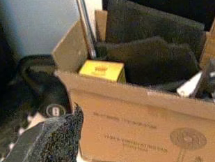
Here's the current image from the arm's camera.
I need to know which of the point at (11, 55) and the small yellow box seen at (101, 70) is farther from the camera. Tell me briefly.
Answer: The more distant is the point at (11, 55).
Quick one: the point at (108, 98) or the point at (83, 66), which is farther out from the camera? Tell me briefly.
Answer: The point at (83, 66) is further away.
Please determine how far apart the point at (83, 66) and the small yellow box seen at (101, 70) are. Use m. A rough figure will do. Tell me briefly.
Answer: It comes to 0.08 meters.
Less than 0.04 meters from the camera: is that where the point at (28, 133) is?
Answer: nope
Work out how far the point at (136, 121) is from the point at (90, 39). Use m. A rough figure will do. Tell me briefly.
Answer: That's roughly 0.23 meters.
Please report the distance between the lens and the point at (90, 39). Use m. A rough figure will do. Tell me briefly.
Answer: About 0.70 meters from the camera.
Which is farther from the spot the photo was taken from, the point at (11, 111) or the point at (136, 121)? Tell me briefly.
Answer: Looks like the point at (11, 111).
